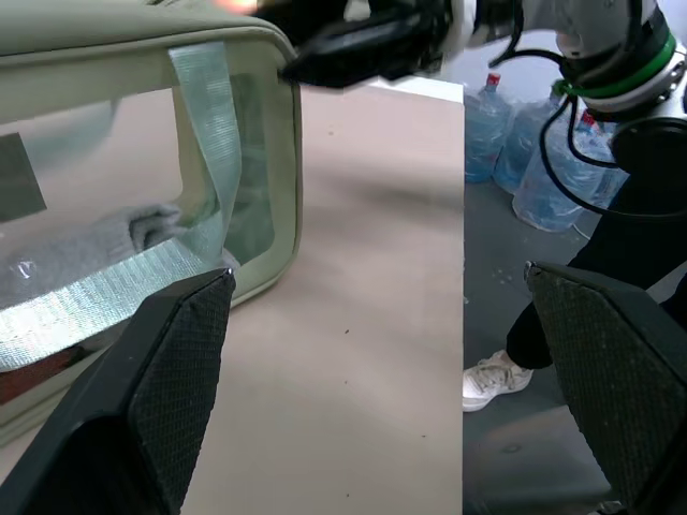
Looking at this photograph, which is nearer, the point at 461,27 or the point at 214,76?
the point at 214,76

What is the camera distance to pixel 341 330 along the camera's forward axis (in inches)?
9.92

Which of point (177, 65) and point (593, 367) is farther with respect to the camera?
point (177, 65)

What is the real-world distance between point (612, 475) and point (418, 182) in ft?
1.144

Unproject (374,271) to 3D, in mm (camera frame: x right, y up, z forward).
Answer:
(21, -10, 296)

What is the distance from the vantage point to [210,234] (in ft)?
0.684

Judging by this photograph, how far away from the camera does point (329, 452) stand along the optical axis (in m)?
0.194

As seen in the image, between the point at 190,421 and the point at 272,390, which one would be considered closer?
the point at 190,421

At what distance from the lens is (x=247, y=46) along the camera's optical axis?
187mm

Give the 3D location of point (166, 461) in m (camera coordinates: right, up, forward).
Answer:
(-0.027, -0.032, 0.065)

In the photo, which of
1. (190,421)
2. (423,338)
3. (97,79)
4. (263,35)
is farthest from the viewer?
(423,338)

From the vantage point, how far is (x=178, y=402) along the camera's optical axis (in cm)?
6.9

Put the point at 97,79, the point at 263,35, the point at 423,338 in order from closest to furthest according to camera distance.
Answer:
1. the point at 97,79
2. the point at 263,35
3. the point at 423,338

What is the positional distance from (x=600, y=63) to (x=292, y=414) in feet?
0.989

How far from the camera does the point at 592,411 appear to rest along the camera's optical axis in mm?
76

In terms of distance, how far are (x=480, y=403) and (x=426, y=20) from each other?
3.259 ft

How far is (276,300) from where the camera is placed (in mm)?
265

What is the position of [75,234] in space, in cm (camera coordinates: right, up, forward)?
(-12.7, 1.1, 19.9)

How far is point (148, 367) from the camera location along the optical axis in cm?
6.2

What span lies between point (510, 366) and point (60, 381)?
3.477 ft

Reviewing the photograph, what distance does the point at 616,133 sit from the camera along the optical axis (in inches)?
12.76

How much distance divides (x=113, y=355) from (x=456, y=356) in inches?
8.39
